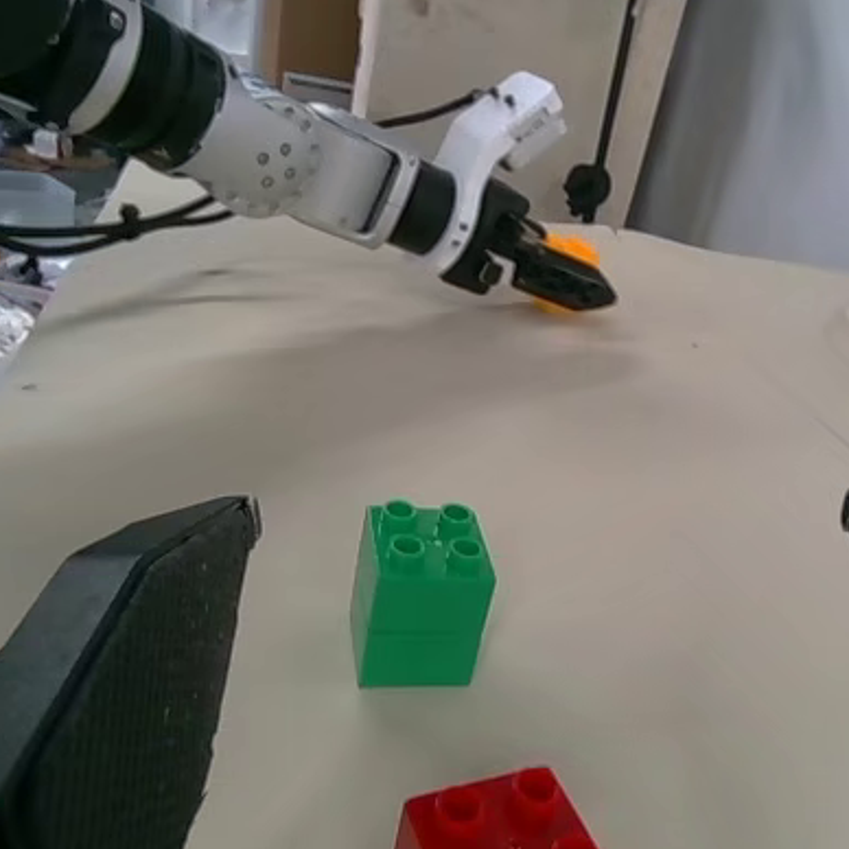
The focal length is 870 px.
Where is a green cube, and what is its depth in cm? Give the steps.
Position in the image: (425, 574)
Edges: (422, 508), (422, 683)
Span in the image = 683 - 508 = 175 px
True span ≈ 4.8 cm
Depth = focal length * true span / span in the image = 870 * 4.8 / 175 = 23.9 cm
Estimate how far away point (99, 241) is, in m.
0.45
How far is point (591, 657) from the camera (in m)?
0.27
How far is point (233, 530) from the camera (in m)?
0.10
